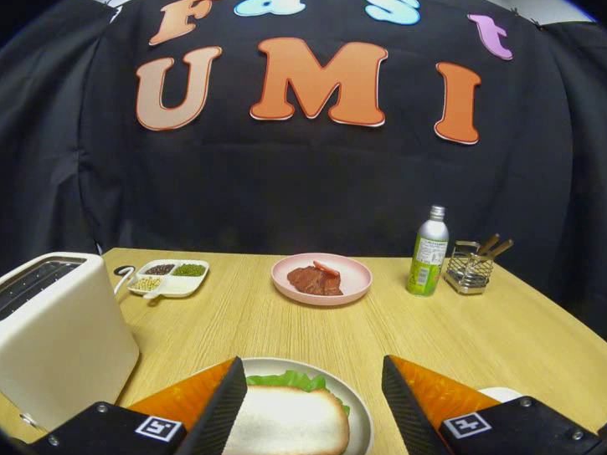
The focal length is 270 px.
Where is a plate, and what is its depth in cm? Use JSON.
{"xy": [357, 278], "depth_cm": 58.4}
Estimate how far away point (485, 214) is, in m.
0.772
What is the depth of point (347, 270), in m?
0.621
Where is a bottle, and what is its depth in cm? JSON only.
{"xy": [431, 242], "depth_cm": 49.1}
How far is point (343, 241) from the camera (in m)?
0.823
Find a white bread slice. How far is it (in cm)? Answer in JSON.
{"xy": [290, 426], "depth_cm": 20.3}
